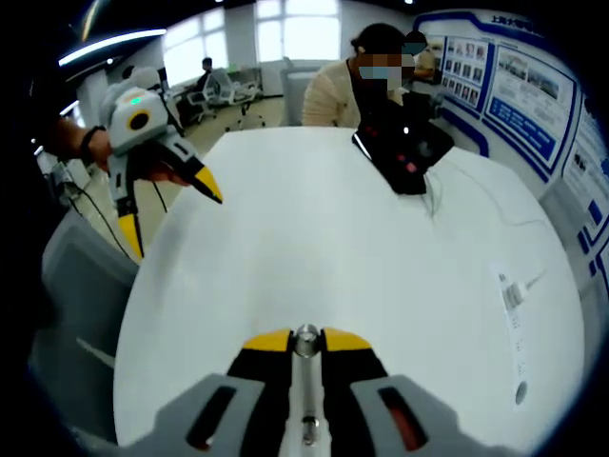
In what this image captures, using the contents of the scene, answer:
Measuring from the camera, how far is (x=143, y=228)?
4.390 ft

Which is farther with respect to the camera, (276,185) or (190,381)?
(276,185)

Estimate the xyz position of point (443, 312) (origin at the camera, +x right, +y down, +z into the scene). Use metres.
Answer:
(0.167, 0.094, 0.191)

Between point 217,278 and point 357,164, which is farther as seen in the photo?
point 357,164

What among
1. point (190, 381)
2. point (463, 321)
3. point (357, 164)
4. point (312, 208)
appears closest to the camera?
point (190, 381)

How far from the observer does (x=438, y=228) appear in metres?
0.276

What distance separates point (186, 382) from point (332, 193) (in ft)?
1.098

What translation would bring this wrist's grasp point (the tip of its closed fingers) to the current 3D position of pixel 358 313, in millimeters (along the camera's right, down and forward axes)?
(50, 22, 75)

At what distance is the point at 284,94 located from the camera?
2.627 feet

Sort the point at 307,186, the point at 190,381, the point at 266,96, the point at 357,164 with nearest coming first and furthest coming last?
the point at 190,381 → the point at 307,186 → the point at 357,164 → the point at 266,96

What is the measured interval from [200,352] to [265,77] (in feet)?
14.746

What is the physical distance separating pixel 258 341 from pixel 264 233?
19.6 centimetres

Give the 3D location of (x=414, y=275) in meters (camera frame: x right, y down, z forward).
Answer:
(0.136, 0.050, 0.226)

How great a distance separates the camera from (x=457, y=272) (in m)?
0.224

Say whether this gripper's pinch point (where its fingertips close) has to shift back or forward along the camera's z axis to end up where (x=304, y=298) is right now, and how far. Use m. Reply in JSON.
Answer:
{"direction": "forward", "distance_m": 0.087}

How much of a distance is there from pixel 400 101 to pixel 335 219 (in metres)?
0.697

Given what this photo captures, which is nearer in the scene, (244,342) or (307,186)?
(244,342)

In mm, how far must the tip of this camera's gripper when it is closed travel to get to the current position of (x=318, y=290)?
92

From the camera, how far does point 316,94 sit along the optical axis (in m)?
0.575

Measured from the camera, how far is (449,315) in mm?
188

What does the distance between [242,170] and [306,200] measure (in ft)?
0.521

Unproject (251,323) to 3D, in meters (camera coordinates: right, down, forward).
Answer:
(-0.060, 0.093, 0.193)

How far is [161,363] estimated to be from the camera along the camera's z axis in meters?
0.150

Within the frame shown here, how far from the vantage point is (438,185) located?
348 millimetres

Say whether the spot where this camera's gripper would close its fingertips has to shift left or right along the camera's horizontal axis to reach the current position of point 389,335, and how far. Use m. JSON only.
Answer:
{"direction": "right", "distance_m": 0.083}

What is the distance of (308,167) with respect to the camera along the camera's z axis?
1.214ft

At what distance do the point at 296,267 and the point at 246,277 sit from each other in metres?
0.061
